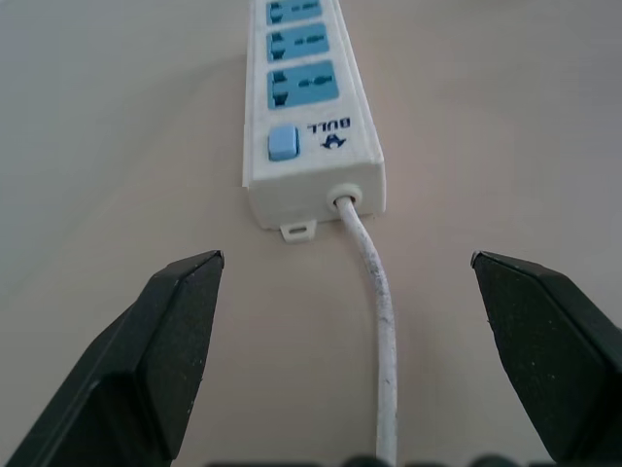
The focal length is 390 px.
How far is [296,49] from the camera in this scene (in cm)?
19.8

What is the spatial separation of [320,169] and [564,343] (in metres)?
0.102

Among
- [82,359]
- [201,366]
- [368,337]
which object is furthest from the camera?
[368,337]

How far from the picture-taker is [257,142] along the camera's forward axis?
0.163 metres

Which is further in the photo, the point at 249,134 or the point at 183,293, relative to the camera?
the point at 249,134

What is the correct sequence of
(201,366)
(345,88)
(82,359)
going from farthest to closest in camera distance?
(345,88) → (201,366) → (82,359)

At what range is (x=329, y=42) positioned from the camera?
0.646 feet

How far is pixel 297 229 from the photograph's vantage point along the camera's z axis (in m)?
0.173

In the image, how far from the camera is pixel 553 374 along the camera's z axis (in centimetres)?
7.0

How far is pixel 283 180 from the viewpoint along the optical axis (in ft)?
0.496

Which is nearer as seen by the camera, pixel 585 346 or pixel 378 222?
pixel 585 346

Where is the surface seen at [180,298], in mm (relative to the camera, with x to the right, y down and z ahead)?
(-25, 12, 72)

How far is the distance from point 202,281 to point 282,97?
119 mm

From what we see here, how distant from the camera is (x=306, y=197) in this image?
15.9 cm

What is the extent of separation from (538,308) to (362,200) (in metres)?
0.096

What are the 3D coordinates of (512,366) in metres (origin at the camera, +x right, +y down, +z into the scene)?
(0.045, 0.029, 0.085)

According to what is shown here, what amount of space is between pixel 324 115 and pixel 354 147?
25mm

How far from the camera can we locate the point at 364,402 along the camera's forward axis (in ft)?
0.403

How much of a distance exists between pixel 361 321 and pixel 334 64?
0.402 feet

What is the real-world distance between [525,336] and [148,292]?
7.7cm

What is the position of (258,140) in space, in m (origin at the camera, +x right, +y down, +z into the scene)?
(-0.022, -0.040, 0.163)

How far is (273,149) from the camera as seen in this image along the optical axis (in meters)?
0.153

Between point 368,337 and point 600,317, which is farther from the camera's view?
point 368,337
